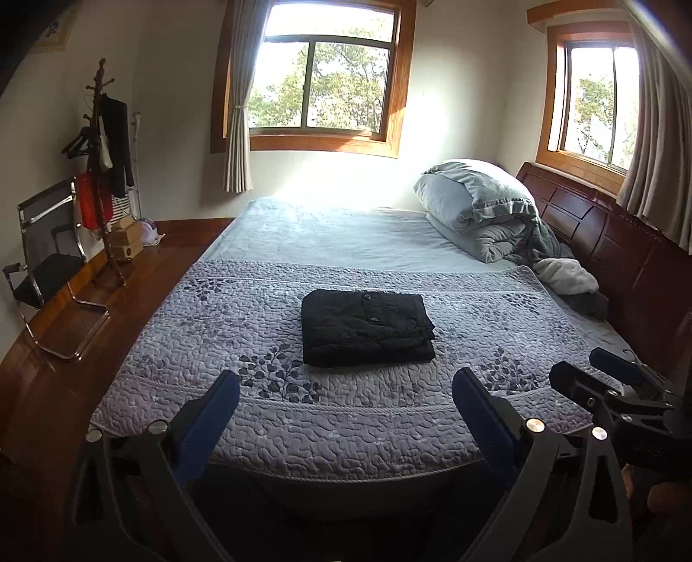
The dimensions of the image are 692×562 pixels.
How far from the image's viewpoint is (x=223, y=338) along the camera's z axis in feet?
2.050

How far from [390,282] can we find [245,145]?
1.764m

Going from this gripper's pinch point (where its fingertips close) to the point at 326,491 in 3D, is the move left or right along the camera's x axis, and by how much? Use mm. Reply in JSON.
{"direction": "left", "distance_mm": 35}

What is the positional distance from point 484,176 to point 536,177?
886 mm

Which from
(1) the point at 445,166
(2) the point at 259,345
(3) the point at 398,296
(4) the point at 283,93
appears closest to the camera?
(2) the point at 259,345

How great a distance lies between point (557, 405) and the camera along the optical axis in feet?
1.668

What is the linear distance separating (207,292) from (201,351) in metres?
0.287

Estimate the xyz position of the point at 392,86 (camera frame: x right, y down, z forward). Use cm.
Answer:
(41.1, -180.4, 176.0)

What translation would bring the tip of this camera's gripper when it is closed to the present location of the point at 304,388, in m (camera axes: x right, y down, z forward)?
(-0.087, 0.169, 0.408)

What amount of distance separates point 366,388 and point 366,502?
26.1 cm

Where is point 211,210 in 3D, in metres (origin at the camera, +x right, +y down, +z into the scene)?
(-1.302, -0.808, 2.248)

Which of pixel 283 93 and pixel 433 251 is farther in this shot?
pixel 283 93

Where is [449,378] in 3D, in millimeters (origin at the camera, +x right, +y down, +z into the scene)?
(256, 208, 597)

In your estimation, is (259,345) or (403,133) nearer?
(259,345)

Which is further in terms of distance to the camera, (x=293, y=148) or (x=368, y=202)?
(x=368, y=202)

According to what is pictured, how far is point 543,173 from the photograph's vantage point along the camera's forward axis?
1.461 m

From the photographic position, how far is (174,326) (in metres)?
0.632

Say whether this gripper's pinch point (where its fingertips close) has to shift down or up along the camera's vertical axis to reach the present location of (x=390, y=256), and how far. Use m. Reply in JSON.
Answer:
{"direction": "up", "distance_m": 0.205}

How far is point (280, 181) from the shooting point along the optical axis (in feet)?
7.100

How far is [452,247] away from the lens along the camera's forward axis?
137.3cm

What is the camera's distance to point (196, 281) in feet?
2.755

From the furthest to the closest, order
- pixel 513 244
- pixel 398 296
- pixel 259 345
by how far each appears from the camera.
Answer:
1. pixel 513 244
2. pixel 398 296
3. pixel 259 345

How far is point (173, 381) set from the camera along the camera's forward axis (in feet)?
1.595

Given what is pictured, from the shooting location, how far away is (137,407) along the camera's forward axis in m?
0.402

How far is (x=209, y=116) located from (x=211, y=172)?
546mm

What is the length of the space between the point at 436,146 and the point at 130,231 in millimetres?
2891

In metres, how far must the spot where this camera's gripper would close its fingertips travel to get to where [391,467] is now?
0.418
